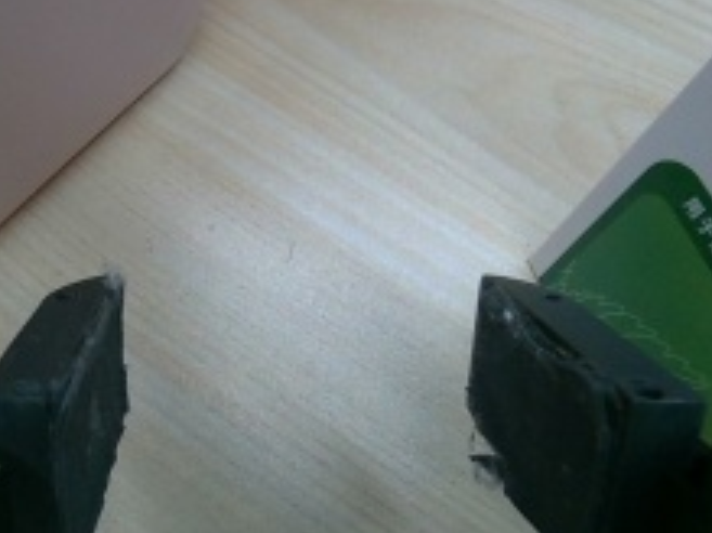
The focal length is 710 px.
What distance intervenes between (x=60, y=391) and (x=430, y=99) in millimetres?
125

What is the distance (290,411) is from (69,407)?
6.4 cm

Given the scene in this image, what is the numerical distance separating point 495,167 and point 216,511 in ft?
0.315

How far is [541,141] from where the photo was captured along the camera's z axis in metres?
0.171

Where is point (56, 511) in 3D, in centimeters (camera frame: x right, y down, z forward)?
(-3.0, 2.5, 6.7)

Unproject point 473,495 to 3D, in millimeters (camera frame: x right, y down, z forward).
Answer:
(20, 41, 130)

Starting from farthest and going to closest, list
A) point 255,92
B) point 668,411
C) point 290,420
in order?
1. point 255,92
2. point 290,420
3. point 668,411

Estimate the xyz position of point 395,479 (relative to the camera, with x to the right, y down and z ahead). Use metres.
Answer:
(0.007, 0.038, 0.128)

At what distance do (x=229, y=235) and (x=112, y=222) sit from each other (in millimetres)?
24

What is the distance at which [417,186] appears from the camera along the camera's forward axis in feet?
0.519

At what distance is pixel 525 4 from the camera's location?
7.53 inches

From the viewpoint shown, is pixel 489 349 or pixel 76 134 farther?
pixel 76 134

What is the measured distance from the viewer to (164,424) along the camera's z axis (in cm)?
12.3

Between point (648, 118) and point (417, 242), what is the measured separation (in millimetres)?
69

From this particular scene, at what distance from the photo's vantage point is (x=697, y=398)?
2.84 inches

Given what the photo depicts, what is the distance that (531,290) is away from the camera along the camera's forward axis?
9.7cm

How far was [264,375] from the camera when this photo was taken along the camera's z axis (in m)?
0.131

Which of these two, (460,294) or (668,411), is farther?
(460,294)

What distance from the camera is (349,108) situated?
0.539ft

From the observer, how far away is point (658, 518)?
0.242 feet

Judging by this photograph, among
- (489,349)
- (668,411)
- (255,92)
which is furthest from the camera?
(255,92)

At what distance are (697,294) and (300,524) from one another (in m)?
0.072

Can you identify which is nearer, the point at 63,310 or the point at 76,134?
the point at 63,310
